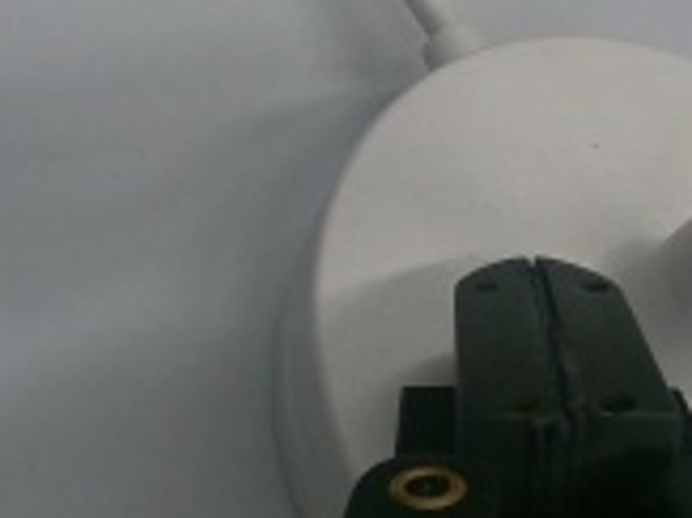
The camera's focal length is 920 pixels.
**What's the camera's distance to the spot at pixel (507, 295)?**
9.3 cm

**What's the as-the-crow-flies distance from the spot at pixel (2, 23) to the spot at pixel (422, 269)?**
8.4 cm

**How much further from the camera does the spot at pixel (188, 265) appear to be than the spot at pixel (422, 269)?**
2.7 cm

**How far apart, point to point, are the spot at pixel (507, 295) and the spot at pixel (125, 108)?**
8.2 cm

**Which is the more faraway one, the spot at pixel (375, 456) or the spot at pixel (125, 108)?**
the spot at pixel (125, 108)

